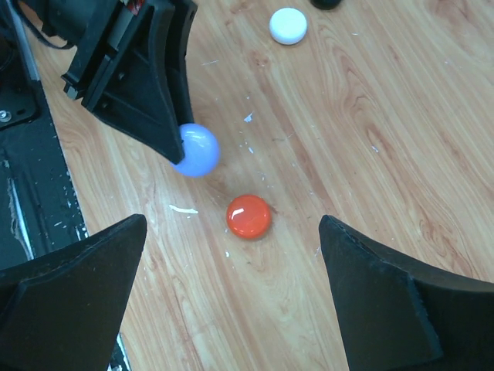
Query: How wide is the orange puck where the fingers would close on it in inches? Roughly is fine. Answer in JSON.
Result: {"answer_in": 2}
